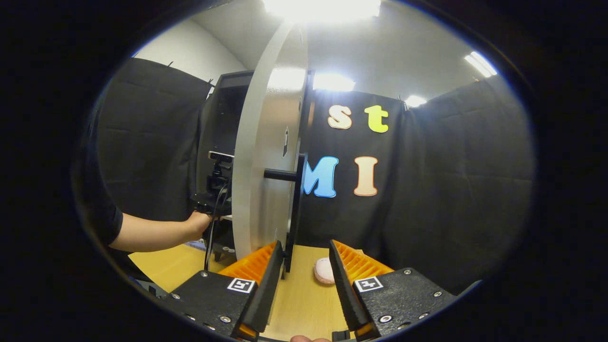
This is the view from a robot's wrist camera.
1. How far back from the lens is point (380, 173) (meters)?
0.916 meters
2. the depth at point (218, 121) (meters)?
0.507 meters
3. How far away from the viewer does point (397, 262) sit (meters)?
0.632 meters
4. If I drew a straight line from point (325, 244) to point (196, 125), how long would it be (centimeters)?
137.1 centimeters
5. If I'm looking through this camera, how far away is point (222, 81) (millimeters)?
462 millimeters
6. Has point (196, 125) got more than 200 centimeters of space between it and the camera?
No
